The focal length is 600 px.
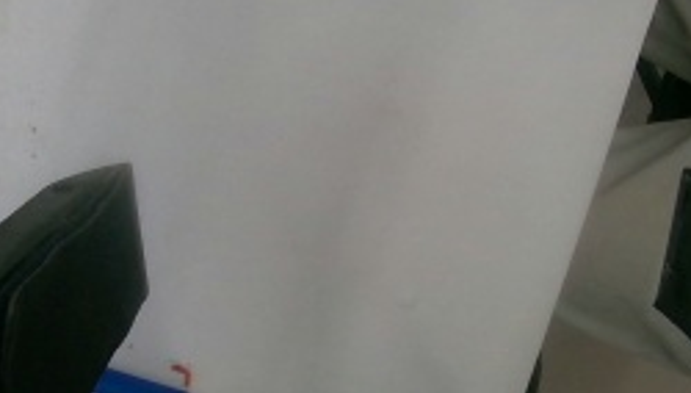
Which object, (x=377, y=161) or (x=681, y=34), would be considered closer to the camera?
(x=377, y=161)

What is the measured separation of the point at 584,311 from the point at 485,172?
0.205 metres

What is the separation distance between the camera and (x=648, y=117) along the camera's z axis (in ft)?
1.618

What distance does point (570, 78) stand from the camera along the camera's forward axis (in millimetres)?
248

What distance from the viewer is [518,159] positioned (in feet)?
0.826

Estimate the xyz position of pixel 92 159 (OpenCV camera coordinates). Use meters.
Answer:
(-0.106, -0.016, 0.251)

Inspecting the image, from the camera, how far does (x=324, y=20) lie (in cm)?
24.4

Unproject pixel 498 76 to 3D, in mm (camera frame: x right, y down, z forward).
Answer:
(63, -50, 247)

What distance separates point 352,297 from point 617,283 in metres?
0.216

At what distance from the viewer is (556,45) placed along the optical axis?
0.246 meters

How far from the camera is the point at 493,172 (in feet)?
0.829

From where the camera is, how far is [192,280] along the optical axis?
0.846 feet

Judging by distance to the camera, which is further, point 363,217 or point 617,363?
point 617,363

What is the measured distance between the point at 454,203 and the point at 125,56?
0.492ft

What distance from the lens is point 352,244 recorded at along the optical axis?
256 mm

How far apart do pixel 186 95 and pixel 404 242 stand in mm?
110

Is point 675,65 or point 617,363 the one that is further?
point 617,363

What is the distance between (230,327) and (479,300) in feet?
0.353

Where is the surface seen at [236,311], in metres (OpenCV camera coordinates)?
(-0.047, 0.049, 0.260)

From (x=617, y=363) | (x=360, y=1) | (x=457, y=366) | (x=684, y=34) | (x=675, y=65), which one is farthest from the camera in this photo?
(x=617, y=363)

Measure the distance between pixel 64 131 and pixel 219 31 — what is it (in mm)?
77

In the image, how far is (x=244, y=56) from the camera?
0.245m

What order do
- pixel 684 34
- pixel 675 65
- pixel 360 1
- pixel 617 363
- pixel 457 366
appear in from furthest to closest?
pixel 617 363 > pixel 675 65 > pixel 684 34 > pixel 457 366 > pixel 360 1
